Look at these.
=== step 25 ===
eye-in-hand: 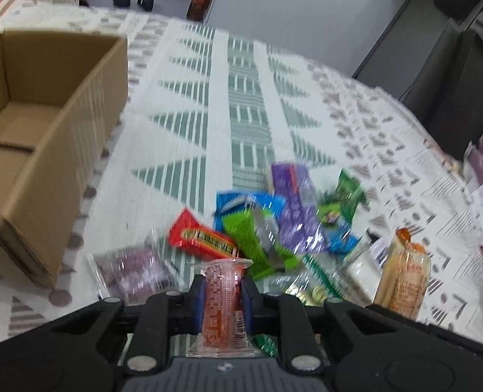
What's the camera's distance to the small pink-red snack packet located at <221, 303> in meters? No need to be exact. about 0.13 m
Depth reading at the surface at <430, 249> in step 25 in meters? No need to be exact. about 0.35 m
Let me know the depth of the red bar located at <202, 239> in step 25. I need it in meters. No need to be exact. about 0.21 m
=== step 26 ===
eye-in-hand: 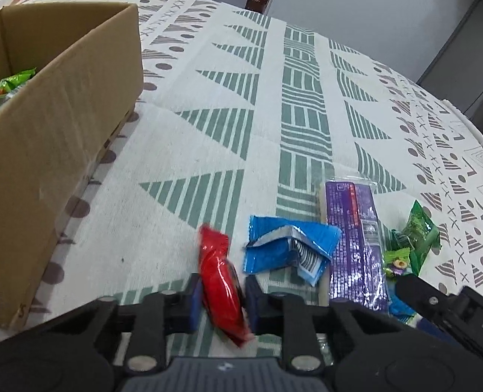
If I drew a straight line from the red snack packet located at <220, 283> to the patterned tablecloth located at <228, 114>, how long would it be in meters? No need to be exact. about 0.17 m
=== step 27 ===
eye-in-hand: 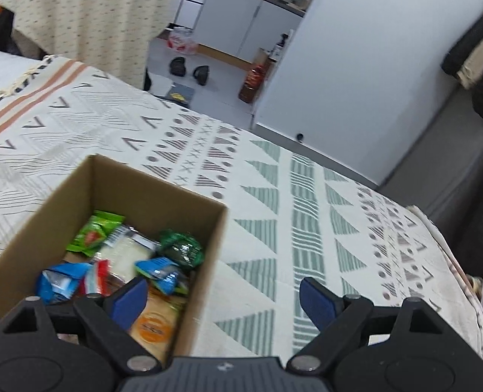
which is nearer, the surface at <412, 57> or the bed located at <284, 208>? the bed located at <284, 208>
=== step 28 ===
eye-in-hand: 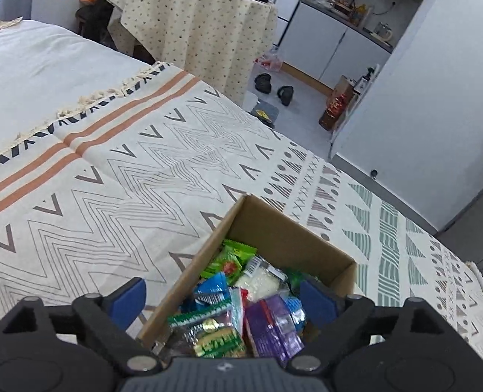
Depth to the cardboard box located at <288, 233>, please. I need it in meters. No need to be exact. about 0.31 m
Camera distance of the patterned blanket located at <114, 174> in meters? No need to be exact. about 0.39 m
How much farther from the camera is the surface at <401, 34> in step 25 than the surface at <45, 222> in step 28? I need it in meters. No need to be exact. 0.88 m
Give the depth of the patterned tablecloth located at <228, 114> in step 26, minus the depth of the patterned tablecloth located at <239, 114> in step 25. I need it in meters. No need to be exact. -0.11 m
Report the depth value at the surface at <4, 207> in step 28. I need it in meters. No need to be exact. about 0.27 m
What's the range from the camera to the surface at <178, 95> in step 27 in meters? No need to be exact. about 1.61 m
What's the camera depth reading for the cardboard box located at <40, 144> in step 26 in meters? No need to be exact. about 0.10 m
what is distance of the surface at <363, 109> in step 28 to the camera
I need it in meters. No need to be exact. about 1.44 m
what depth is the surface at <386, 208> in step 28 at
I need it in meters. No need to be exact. about 0.62 m
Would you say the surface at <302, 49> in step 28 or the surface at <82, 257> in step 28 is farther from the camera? the surface at <302, 49> in step 28
